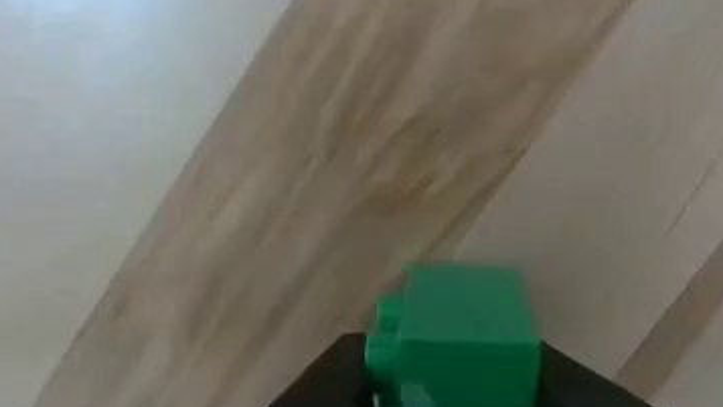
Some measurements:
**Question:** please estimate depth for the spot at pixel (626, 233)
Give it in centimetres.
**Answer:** approximately 12.0 centimetres

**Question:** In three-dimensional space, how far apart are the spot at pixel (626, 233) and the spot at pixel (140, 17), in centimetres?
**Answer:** approximately 9.0 centimetres

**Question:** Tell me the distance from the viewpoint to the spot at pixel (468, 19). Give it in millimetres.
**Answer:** approximately 107 millimetres

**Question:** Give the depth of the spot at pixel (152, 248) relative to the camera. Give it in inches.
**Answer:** approximately 4.3 inches

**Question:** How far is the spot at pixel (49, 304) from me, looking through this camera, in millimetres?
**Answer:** approximately 108 millimetres

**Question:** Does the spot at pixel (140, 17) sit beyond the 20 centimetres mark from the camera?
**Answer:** no

